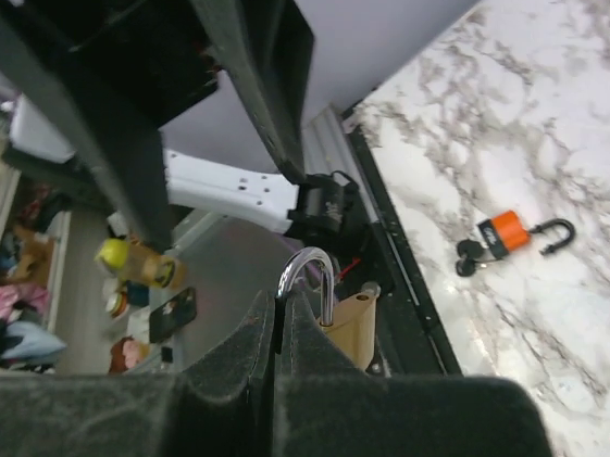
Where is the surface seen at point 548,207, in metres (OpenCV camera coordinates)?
(0.269, -0.023, 0.470)

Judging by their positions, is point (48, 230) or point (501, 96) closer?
point (501, 96)

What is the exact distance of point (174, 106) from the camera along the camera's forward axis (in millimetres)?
190

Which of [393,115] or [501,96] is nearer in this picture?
[501,96]

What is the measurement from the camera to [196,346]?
80.6cm

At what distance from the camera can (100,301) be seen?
8.152 feet

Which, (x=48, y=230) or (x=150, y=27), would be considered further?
(x=48, y=230)

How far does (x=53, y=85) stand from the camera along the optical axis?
0.145 metres

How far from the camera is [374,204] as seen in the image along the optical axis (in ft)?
2.107

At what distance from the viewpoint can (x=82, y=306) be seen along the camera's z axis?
237.1 cm

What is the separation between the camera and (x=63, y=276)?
2.243 m

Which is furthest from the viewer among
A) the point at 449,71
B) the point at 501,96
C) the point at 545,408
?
the point at 449,71

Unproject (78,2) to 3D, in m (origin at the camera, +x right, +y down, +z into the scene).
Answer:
(-0.081, -0.081, 0.154)

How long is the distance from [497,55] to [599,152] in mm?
210

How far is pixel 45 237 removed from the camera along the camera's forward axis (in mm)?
2161

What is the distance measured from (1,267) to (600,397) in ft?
7.389

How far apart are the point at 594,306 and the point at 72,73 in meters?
0.463

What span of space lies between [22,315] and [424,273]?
1891 millimetres

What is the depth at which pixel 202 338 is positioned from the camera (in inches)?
31.59

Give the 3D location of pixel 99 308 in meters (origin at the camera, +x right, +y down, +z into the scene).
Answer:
(-1.196, 0.469, 2.452)

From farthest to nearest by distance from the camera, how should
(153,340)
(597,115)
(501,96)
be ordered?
(153,340), (501,96), (597,115)

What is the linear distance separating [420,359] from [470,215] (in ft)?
0.615

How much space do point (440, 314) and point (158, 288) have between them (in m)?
0.659
